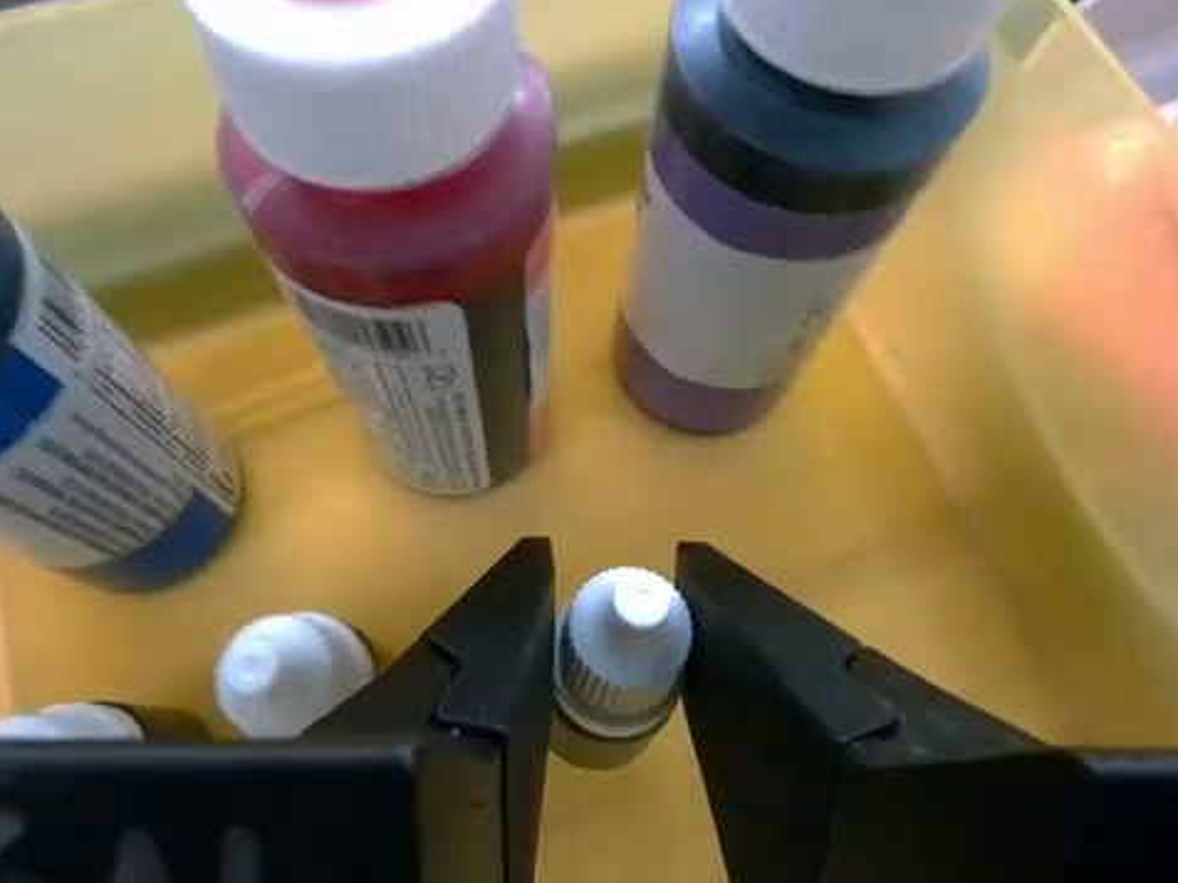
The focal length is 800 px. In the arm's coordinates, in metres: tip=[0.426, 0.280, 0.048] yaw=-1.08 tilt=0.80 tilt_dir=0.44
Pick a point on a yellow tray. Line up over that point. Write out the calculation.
Yellow tray: pixel (1045, 414)
Spot straight below the gripper: (629, 584)
Offset right in the picture ≈ 0.067 m
Offset up in the picture ≈ 0.029 m
Picture right, in the arm's axes = (cos(yaw), sin(yaw)) = (cos(-1.08), sin(-1.08)) = (0.471, -0.882)
Picture up, in the arm's axes = (-sin(yaw), cos(yaw)) = (0.882, 0.471)
Move = offset right × picture right + offset up × picture up = 0.067 × (0.471, -0.882) + 0.029 × (0.882, 0.471) = (0.057, -0.045) m
Target = tip + move = (0.426, 0.280) + (0.057, -0.045) = (0.483, 0.235) m
Distance to move = √(0.057² + (-0.045)²) = 0.073 m
Lined up before moving (within 0.02 m)? 0.073 ≥ 0.02, so no
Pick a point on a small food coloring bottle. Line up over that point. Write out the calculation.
Small food coloring bottle: pixel (622, 659)
Spot straight below the gripper: (629, 584)
Offset right in the picture ≈ -0.004 m
Offset up in the picture ≈ -0.014 m
Picture right, in the arm's axes = (cos(yaw), sin(yaw)) = (cos(-1.08), sin(-1.08)) = (0.471, -0.882)
Picture up, in the arm's axes = (-sin(yaw), cos(yaw)) = (0.882, 0.471)
Move = offset right × picture right + offset up × picture up = -0.004 × (0.471, -0.882) + (-0.014) × (0.882, 0.471) = (-0.014, -0.003) m
Target = tip + move = (0.426, 0.280) + (-0.014, -0.003) = (0.412, 0.277) m
Distance to move = √((-0.014)² + (-0.003)²) = 0.014 m
Lined up before moving (within 0.02 m)? 0.014 < 0.02, so yes
